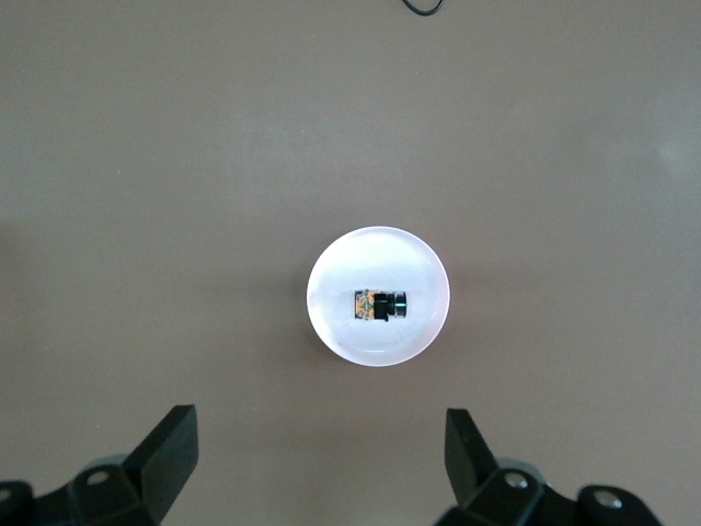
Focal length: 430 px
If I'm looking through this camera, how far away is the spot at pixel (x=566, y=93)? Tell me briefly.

Depth: 53.9 cm.

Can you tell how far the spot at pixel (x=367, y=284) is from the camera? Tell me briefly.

56.3 cm.

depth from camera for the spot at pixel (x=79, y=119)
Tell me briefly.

Around 53.0 cm.

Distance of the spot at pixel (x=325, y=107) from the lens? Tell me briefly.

Depth: 53.5 cm.

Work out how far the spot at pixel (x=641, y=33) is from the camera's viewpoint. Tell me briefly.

53.1 cm, roughly.

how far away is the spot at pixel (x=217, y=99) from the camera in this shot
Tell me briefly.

Roughly 53.1 cm from the viewpoint.

